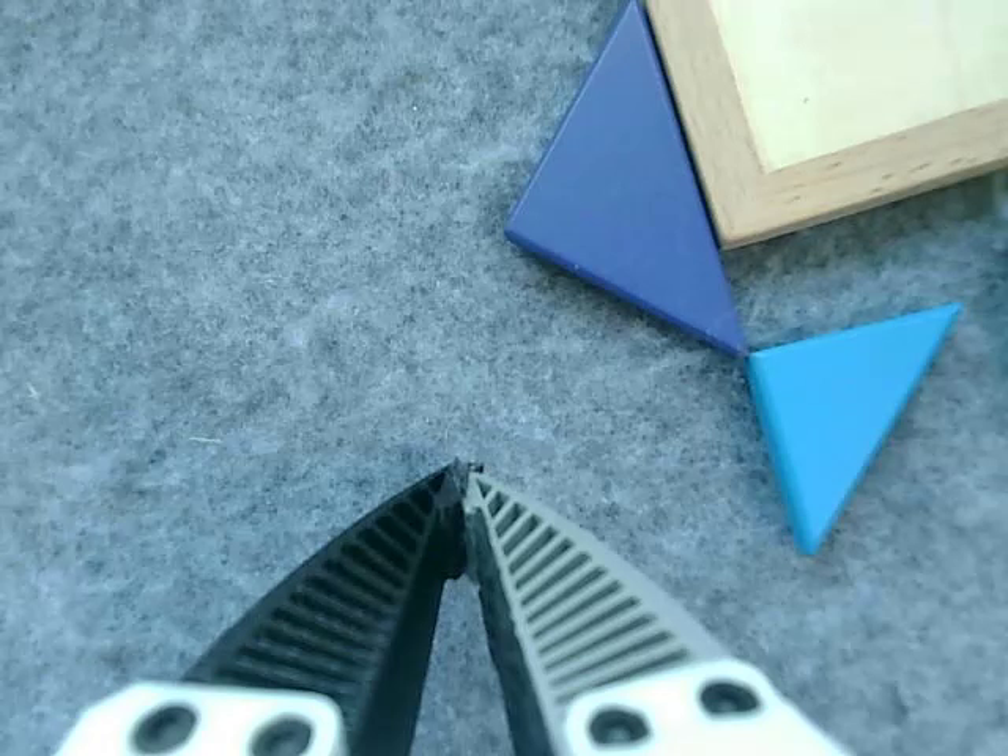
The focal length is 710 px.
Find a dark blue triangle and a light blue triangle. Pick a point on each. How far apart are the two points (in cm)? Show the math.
Dark blue triangle: pixel (630, 205), depth ≈ 12.2 cm
Light blue triangle: pixel (833, 403), depth ≈ 11.4 cm
Difference in the image plane ≈ 4.6 cm
Depth difference = 12.2 - 11.4 = 0.8 cm
Straight-line distance = √(difference in the image plane² + depth difference²) = √(4.6² + 0.8²) = 4.7 cm
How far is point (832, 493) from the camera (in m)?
0.113
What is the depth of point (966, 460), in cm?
11.8
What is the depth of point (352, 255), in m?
0.140
